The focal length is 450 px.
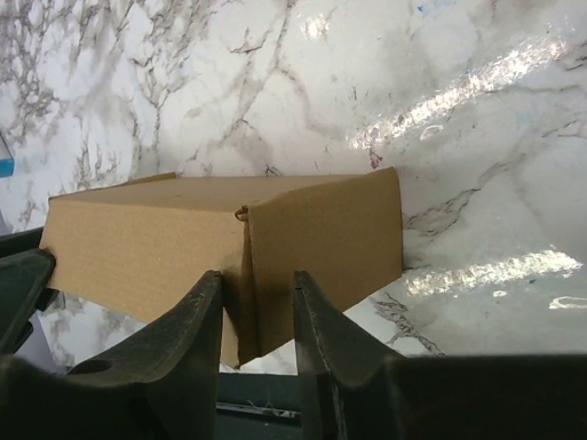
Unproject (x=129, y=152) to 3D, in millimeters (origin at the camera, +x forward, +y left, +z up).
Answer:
(363, 134, 55)

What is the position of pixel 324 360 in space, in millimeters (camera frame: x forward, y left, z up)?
(78, -5, -24)

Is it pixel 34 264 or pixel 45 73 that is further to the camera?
pixel 45 73

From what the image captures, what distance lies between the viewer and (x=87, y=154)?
42.2 cm

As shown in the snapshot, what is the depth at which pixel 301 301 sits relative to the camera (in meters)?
0.12

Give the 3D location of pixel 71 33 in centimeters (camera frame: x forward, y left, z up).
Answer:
(38.4, 19.4, 16.3)

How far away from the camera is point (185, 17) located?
0.28m

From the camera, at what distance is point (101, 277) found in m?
0.21

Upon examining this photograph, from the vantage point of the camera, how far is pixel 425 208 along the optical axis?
19.8cm

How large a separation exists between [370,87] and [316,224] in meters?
0.08

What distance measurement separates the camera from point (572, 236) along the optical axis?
0.528 feet

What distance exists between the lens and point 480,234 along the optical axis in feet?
0.60

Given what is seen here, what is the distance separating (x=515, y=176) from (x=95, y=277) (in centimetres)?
18.9

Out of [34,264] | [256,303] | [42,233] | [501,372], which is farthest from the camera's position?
[42,233]

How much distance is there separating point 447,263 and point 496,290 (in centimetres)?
2.2

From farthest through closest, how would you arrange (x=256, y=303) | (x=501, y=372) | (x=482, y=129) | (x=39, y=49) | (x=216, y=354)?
(x=39, y=49) > (x=482, y=129) > (x=256, y=303) > (x=216, y=354) > (x=501, y=372)

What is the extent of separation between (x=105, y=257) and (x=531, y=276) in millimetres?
182

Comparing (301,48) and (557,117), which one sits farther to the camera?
(301,48)

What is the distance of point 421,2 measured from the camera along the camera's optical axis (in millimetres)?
177

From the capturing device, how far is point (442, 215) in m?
0.19

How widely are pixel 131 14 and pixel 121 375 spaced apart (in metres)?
0.31

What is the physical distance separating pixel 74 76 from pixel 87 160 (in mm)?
78
